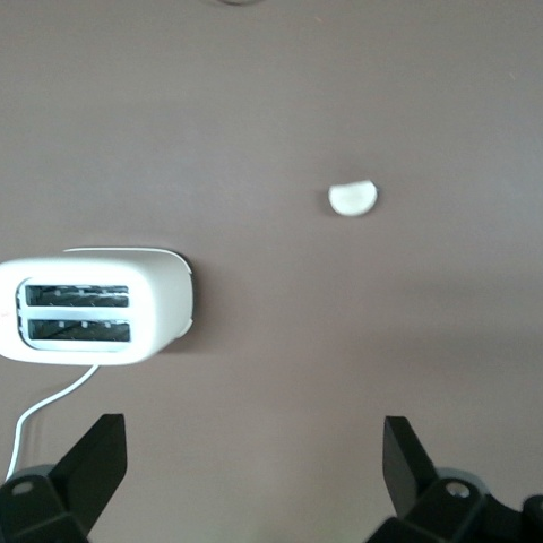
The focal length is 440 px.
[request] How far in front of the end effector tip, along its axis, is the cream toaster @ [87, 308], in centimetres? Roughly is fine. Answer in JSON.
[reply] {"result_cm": 38}
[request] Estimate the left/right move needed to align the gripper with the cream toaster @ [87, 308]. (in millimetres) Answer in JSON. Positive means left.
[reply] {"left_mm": 234}
